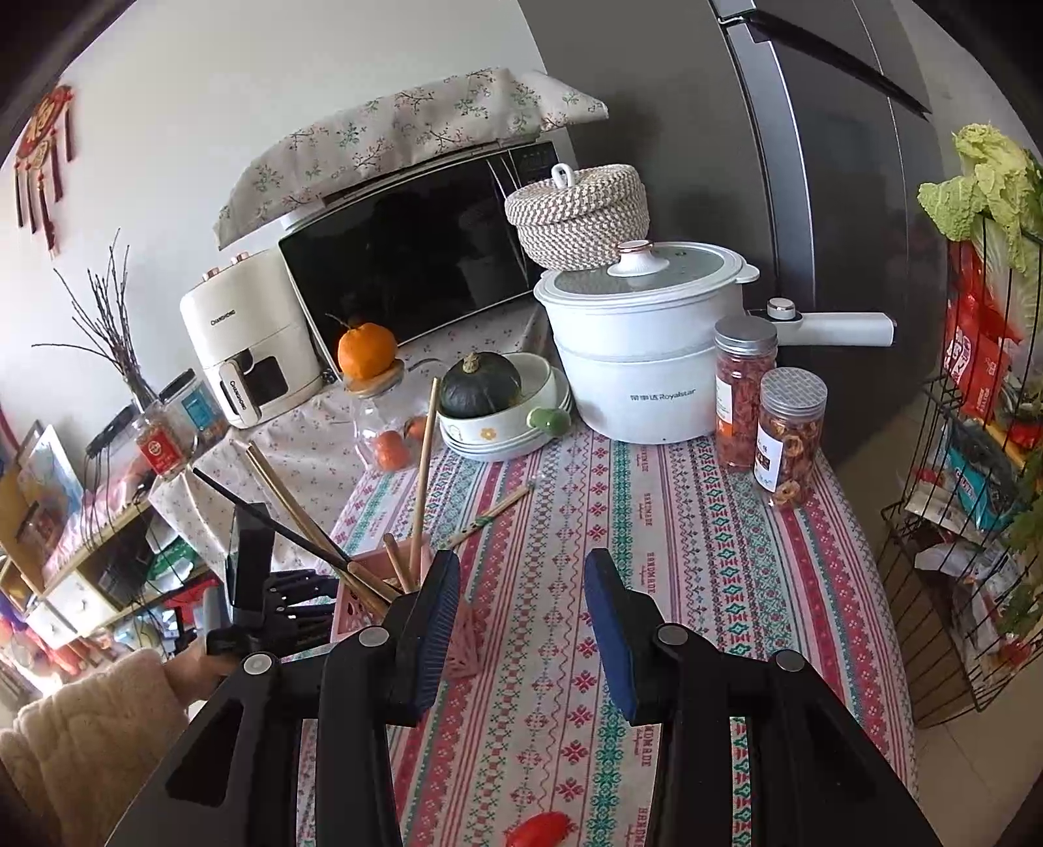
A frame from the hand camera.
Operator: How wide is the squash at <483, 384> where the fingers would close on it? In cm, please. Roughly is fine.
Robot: The squash at <483, 384>: about 10 cm.
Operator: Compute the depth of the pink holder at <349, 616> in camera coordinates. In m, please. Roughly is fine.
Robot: Close to 0.26 m.
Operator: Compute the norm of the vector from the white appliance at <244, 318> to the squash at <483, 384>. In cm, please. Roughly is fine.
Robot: roughly 45 cm
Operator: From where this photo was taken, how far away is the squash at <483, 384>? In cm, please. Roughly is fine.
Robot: Maybe 45 cm.
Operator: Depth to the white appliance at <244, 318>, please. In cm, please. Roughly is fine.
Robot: About 52 cm from the camera.
